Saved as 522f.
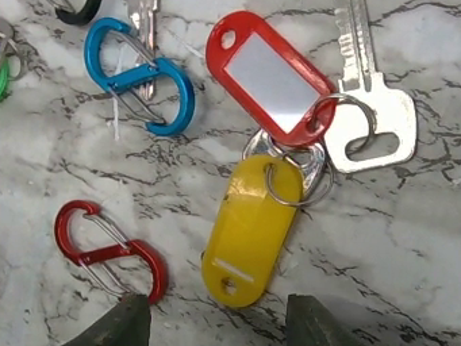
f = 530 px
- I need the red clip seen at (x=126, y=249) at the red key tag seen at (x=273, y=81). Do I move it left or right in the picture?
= right
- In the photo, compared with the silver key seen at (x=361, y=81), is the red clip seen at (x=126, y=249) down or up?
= down
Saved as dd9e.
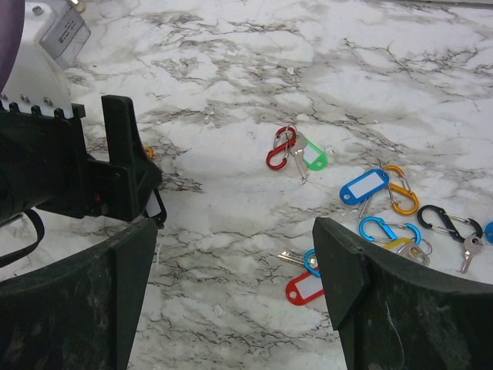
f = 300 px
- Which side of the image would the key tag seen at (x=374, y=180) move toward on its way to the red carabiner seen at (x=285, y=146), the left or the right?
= left
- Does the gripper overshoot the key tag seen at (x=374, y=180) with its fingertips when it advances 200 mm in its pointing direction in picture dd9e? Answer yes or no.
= yes
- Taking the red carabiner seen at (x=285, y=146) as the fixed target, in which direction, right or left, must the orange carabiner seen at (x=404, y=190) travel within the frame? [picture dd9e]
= left
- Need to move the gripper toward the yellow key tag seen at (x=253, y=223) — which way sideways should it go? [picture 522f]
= right
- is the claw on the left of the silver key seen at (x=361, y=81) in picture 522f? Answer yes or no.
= yes
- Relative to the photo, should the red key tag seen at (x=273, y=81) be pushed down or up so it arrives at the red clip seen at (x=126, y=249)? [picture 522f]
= down
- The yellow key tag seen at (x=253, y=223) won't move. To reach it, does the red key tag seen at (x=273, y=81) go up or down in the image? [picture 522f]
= down
